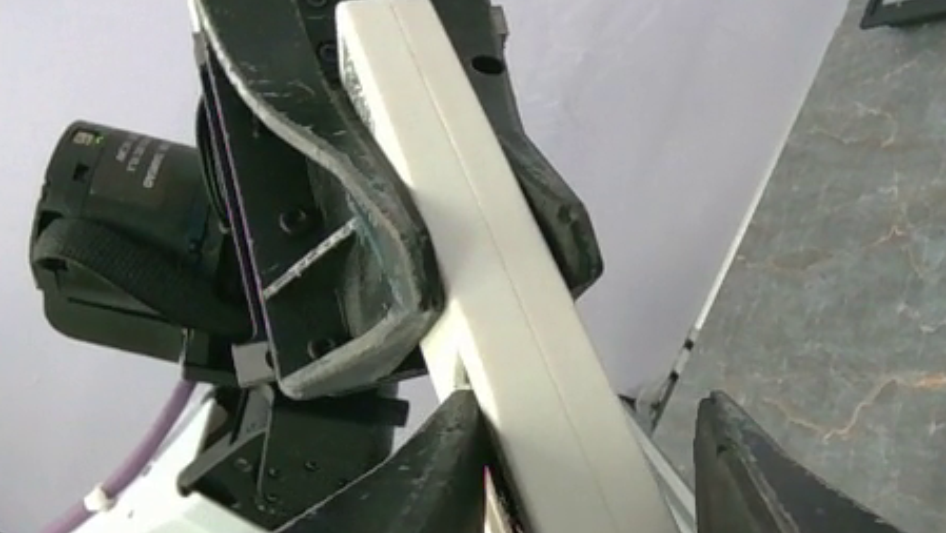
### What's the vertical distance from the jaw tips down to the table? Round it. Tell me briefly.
The tips are 28 centimeters up.

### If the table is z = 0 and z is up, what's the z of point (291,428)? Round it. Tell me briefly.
Its height is 30 centimeters.

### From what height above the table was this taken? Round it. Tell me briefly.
The camera is at 34 centimeters.

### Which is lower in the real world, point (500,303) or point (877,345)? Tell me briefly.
It's point (877,345).

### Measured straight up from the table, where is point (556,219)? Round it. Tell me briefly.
It's 29 centimeters up.

